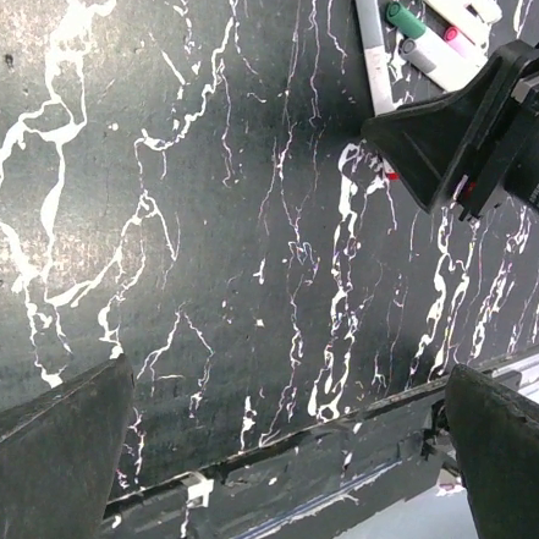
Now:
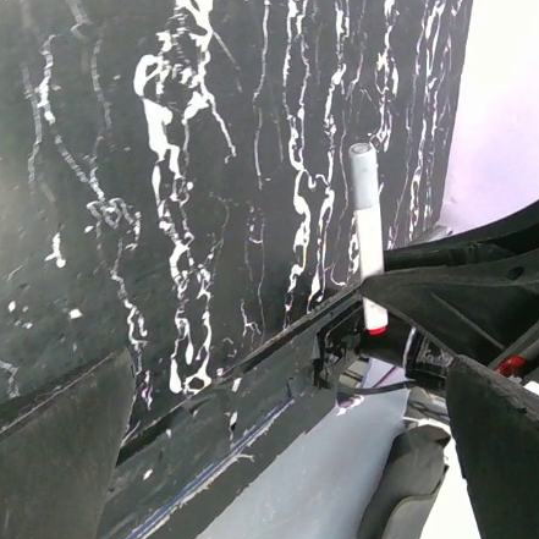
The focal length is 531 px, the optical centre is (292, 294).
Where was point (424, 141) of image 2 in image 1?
out of view
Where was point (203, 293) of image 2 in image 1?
[349, 336]
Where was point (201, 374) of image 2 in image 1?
[332, 406]
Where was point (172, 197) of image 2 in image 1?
[344, 251]
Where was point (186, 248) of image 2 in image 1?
[345, 295]
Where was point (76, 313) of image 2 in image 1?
[260, 322]
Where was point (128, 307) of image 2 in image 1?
[295, 329]
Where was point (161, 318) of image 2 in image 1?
[315, 346]
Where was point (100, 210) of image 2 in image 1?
[295, 249]
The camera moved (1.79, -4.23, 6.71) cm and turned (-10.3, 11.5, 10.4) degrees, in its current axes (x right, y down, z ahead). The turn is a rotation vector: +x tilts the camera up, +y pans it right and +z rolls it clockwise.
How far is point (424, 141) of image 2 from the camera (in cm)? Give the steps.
Same point in image 1: out of view, so can't triangulate
Depth by eye ≈ 62.0 cm
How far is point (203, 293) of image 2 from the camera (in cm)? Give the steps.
Same point in image 1: (349, 336)
Lens distortion: small
Corrected for the turn = (349, 336) rotated by (10.3, -11.5, -10.4) degrees = (240, 239)
Disparity in y = 239 - 293 = -54 px
Pixels from centre = 239 - 294 = -55 px
Depth = (focal length · move down - pixels from centre · move ahead) / disparity = (531 · (-4.23) - (-55) · 6.71) / (-54) = (-2246.13 - (-369.05)) / (-54) = -1877.08 / (-54) = 34.8 cm
